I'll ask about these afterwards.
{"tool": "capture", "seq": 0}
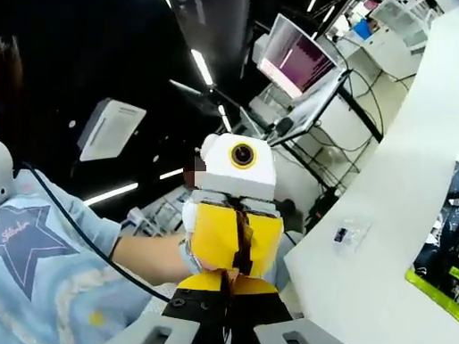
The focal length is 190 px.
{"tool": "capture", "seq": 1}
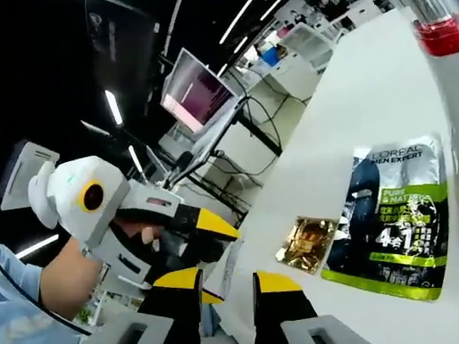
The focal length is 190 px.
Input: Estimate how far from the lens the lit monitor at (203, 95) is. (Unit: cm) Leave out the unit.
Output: 59.7
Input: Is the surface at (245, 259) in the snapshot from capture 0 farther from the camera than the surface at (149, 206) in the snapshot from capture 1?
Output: no
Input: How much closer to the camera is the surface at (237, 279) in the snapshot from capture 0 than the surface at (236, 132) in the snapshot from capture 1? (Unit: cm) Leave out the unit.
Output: 181.3
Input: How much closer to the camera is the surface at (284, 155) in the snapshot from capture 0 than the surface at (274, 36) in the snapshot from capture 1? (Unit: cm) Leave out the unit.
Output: 217.7
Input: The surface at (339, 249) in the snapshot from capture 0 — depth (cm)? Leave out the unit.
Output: 21.2
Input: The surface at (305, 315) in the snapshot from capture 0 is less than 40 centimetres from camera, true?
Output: yes
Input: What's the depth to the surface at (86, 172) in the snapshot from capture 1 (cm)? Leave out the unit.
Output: 11.5
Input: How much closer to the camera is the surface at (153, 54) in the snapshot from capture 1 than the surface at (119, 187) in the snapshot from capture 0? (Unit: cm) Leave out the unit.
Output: 294.6
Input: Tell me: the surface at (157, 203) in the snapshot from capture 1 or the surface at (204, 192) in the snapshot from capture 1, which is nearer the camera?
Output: surface at (157, 203) in the snapshot from capture 1
